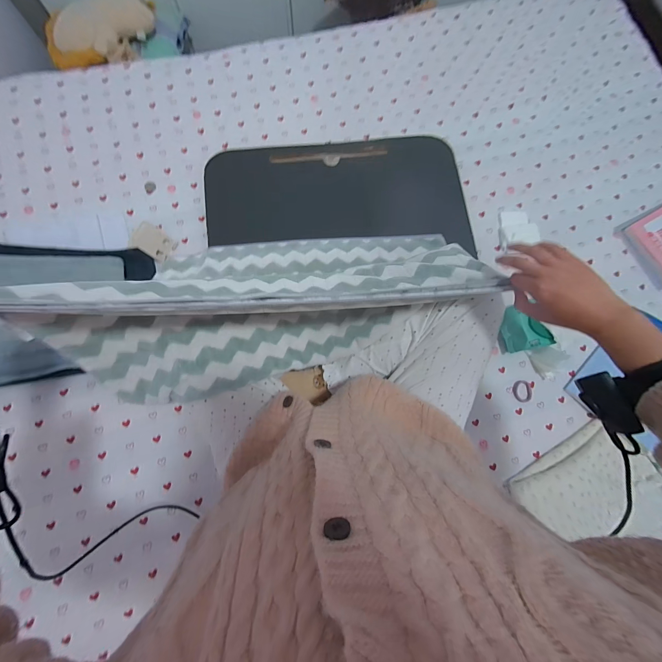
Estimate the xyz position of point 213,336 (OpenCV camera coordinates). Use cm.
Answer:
(-19.0, 0.9, 48.7)

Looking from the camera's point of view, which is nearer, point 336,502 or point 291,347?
point 336,502

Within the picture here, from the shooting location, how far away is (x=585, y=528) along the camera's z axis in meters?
0.57

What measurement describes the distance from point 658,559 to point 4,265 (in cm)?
91.4

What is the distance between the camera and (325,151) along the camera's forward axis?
73.3 centimetres

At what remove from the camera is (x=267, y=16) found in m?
1.21

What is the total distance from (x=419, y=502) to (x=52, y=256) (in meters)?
0.75

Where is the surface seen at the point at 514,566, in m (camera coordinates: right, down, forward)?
(0.117, 0.150, 0.191)

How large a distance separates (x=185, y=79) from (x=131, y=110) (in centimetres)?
15.5

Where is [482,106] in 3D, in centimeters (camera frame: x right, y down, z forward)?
(39.7, -58.5, 78.4)

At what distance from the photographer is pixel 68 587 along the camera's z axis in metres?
0.50

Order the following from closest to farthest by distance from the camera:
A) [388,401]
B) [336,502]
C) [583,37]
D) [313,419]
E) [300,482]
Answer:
[336,502]
[300,482]
[313,419]
[388,401]
[583,37]

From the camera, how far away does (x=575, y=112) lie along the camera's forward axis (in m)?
0.78

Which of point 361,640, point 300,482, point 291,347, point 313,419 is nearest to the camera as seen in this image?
point 361,640

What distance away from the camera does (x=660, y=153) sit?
0.76m

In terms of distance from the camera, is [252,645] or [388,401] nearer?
[252,645]

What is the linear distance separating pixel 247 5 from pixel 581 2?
1.13m

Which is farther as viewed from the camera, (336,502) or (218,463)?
(218,463)

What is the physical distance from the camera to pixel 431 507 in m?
0.24

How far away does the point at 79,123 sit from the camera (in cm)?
71.0

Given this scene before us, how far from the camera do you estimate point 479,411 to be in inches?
25.10

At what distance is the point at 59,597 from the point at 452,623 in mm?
674

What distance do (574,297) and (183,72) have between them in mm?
992
